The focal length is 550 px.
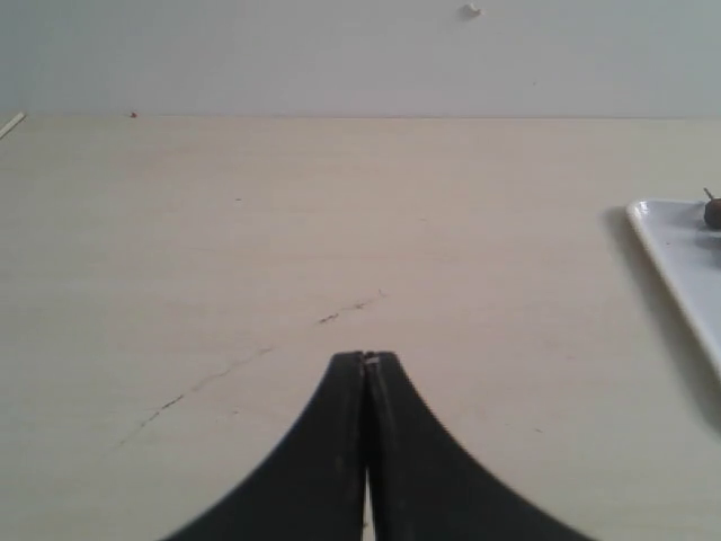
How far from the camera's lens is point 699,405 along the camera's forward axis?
32.4 cm

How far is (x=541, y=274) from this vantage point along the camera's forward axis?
421mm

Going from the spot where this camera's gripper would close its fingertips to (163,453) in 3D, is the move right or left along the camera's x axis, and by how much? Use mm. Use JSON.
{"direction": "left", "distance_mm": 105}

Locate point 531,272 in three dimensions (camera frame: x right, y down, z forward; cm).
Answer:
(13.1, 2.0, 42.4)

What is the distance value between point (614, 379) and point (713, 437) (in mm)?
57

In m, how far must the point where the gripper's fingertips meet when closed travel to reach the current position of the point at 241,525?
0.061

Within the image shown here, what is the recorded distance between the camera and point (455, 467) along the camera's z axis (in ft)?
0.244

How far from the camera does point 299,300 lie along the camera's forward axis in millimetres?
395

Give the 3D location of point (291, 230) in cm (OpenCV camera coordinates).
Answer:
(-5.7, -1.3, 46.6)

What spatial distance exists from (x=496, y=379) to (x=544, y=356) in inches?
1.55

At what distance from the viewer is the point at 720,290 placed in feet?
1.336

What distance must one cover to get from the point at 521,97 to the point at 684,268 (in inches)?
12.06

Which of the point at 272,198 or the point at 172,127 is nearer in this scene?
the point at 272,198

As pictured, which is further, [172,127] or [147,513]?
[172,127]

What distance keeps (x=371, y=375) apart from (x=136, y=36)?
0.603 m

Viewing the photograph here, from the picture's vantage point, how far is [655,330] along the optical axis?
374 millimetres

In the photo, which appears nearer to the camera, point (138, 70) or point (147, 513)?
point (147, 513)

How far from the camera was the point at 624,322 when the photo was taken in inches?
14.95

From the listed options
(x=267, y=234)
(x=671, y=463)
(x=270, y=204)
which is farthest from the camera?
(x=270, y=204)

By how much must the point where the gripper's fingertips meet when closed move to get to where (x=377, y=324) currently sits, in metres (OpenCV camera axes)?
(0.011, 0.021, 0.256)

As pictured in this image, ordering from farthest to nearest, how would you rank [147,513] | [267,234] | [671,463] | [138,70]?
[138,70]
[267,234]
[671,463]
[147,513]

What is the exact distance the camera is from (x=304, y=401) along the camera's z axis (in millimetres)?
323

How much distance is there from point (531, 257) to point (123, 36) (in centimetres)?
47.8

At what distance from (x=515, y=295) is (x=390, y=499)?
351 mm

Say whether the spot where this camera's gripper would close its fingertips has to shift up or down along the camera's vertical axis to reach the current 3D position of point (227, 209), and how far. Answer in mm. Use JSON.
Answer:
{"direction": "up", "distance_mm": 64}

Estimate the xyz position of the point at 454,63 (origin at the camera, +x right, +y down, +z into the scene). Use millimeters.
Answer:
(109, -207, 633)

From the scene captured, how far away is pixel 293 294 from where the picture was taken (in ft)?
1.312
